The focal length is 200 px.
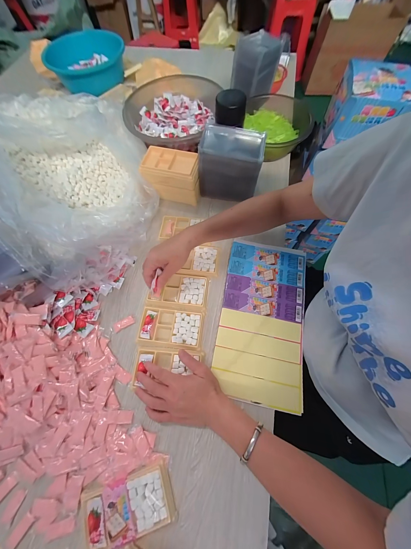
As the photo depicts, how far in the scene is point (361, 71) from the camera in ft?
1.641

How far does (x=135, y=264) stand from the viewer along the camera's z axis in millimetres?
474

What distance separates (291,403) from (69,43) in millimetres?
1416

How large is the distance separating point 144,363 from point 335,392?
13.57 inches

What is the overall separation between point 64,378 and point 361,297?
49.5 cm

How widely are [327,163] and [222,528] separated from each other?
0.558 metres

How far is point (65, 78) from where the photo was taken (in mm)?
716

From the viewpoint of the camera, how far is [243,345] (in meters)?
0.397

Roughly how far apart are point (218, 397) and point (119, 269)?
0.343 meters

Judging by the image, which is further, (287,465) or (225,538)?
(225,538)

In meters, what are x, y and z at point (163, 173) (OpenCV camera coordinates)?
(-0.100, -0.240, 0.470)

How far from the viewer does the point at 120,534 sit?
0.289m

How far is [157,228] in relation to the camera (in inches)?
20.52

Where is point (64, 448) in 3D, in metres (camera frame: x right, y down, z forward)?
(-0.239, 0.294, 0.334)

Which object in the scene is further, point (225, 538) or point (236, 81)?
point (236, 81)

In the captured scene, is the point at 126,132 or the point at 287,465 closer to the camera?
the point at 287,465

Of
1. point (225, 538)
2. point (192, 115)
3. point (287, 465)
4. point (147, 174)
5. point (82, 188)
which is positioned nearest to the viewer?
point (287, 465)

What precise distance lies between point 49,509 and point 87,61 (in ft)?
4.442

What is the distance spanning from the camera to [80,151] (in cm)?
57.5

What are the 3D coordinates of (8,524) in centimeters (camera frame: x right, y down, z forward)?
(-31.3, 39.5, 31.2)

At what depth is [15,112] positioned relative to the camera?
55.1 centimetres

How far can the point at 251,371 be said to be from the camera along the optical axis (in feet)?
1.240

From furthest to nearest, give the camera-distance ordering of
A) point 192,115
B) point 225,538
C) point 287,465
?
1. point 192,115
2. point 225,538
3. point 287,465
